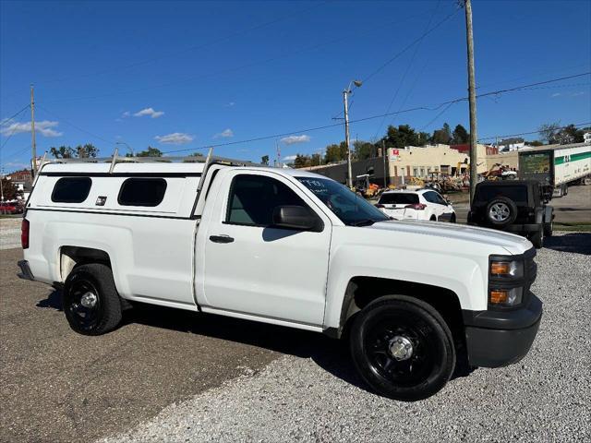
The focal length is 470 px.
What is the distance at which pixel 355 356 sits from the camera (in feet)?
12.7

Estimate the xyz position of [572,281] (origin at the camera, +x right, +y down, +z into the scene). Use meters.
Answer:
(4.46, 0.97, 7.59)

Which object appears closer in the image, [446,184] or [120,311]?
[120,311]

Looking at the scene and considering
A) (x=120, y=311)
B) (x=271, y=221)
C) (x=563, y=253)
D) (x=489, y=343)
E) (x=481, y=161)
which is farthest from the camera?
(x=481, y=161)

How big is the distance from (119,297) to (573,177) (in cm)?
4280

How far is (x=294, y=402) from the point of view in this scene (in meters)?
3.74

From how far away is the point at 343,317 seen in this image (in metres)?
3.98

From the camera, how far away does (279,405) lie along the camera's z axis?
370 cm

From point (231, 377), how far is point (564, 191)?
36.0 m

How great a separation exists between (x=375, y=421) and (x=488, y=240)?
1.61 metres

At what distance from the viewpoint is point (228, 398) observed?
3824 millimetres

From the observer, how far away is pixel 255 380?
13.6ft

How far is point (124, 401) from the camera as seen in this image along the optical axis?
3.79m

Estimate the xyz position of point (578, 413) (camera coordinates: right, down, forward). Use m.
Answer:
(2.04, 1.38, 3.40)

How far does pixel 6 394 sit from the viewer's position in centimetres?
394

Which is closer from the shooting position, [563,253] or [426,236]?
[426,236]

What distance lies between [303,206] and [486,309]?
67.2 inches

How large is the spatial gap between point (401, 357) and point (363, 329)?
1.17 ft

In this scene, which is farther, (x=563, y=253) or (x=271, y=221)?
(x=563, y=253)

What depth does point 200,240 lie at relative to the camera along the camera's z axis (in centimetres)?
453

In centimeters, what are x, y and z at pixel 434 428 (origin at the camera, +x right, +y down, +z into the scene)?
(97, 145, 329)

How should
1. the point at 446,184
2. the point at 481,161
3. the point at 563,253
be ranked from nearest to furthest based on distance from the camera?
the point at 563,253 → the point at 446,184 → the point at 481,161

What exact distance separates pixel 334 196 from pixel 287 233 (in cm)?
69
